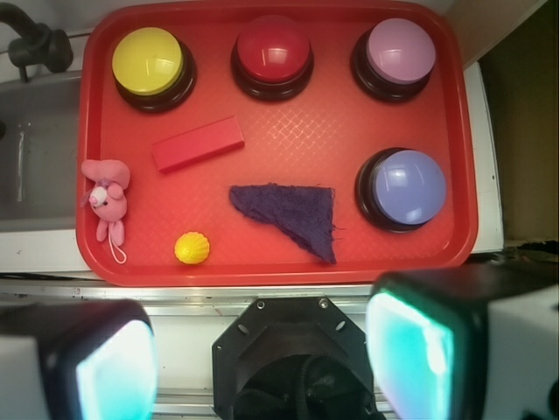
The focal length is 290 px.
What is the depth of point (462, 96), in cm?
31.0
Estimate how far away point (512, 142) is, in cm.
31.6
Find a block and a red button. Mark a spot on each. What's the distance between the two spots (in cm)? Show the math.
Block: at (197, 143), depth ≈ 28.5 cm
Red button: at (272, 53), depth ≈ 28.2 cm
Difference across the image ≈ 11.7 cm
Depth difference = 28.5 - 28.2 = 0.3 cm
Total distance = √(difference across the image² + depth difference²) = √(11.7² + 0.3²) = 11.7 cm
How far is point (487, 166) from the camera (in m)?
0.329
